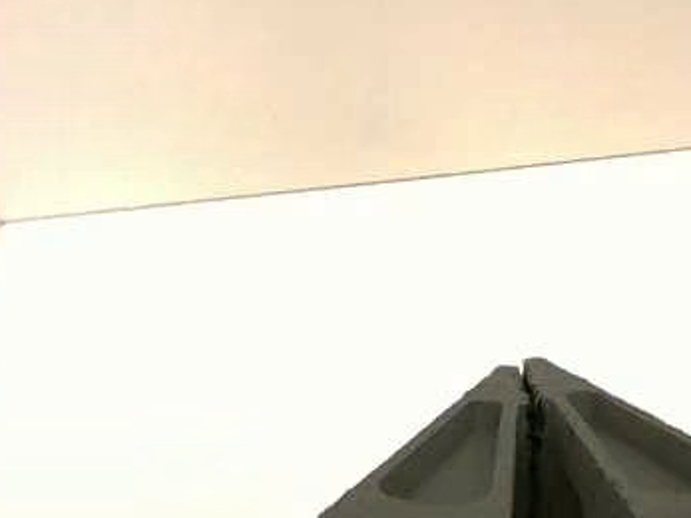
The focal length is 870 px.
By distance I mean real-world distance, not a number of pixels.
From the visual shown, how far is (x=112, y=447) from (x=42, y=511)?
0.046m

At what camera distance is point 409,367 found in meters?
0.494

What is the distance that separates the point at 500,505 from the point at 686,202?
0.500 m

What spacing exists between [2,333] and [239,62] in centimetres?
21.8

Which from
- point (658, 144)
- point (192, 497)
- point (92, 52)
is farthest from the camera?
point (658, 144)

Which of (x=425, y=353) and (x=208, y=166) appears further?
(x=208, y=166)

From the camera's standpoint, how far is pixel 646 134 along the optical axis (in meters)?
0.558

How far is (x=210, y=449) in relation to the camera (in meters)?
0.483

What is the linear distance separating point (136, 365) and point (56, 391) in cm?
4.5

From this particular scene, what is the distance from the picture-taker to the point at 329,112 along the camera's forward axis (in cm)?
54.4

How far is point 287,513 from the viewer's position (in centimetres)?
45.3

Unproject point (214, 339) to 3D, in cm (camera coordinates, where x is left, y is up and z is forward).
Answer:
(7.5, -4.8, 52.7)

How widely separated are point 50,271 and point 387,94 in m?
0.243

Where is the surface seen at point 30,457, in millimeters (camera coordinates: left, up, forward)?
(168, -108, 497)

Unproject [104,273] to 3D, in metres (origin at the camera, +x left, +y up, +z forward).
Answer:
(0.149, -0.009, 0.572)

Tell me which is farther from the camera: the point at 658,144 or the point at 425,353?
the point at 658,144

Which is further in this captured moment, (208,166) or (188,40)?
(208,166)

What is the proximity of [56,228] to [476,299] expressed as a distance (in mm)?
285

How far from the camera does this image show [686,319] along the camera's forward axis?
484 millimetres

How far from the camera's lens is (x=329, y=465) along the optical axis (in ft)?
1.528

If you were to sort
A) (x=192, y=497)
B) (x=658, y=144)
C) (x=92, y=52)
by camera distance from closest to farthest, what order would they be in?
(x=192, y=497) < (x=92, y=52) < (x=658, y=144)

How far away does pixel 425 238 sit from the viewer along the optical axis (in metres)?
0.551

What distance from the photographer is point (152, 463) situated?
19.06 inches
